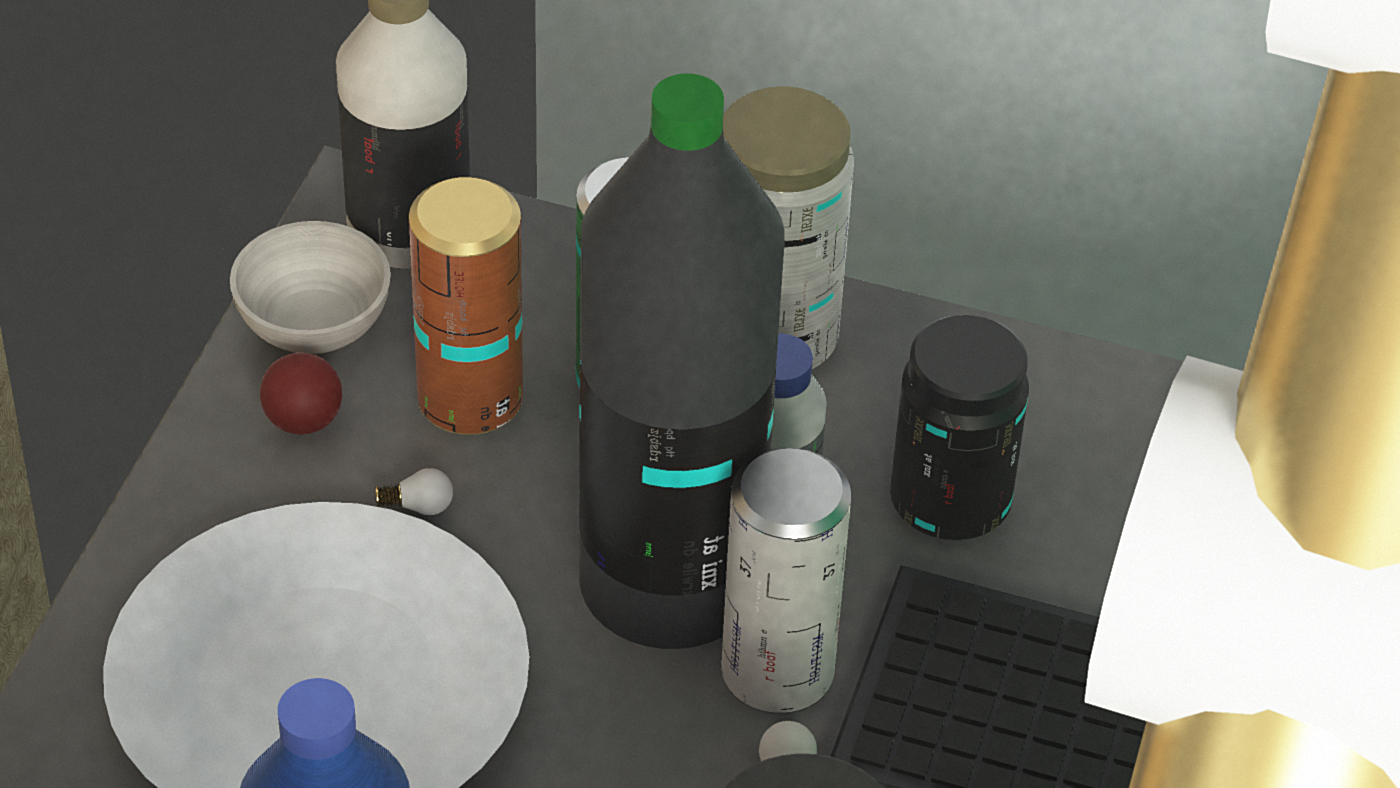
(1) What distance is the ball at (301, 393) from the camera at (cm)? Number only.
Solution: 163
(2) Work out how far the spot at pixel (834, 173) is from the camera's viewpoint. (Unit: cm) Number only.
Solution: 160
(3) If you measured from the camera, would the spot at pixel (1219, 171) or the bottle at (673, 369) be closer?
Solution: bottle at (673, 369)
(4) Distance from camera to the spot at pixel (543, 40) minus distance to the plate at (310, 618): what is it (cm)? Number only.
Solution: 63
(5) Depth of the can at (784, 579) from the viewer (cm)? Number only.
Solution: 148
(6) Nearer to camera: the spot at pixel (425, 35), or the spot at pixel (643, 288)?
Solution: spot at pixel (643, 288)
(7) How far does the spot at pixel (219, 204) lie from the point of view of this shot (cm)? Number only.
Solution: 297
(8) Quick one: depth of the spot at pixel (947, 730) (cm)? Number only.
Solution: 153
